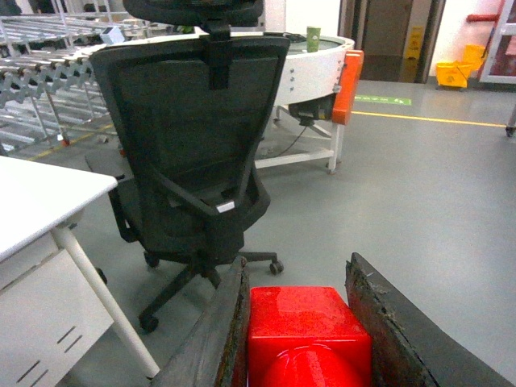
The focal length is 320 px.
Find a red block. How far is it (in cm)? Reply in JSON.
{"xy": [306, 334], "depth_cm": 7.8}
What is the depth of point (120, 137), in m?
0.775
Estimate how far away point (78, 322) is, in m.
0.799
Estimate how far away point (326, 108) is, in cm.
195.7
